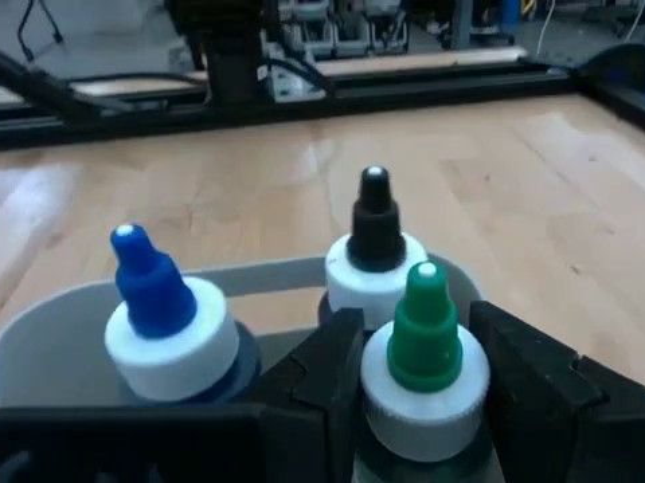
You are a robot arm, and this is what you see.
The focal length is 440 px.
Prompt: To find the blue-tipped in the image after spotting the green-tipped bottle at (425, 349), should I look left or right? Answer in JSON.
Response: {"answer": "left"}

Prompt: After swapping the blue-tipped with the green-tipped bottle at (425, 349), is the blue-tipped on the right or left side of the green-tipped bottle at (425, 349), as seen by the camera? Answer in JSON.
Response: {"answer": "right"}

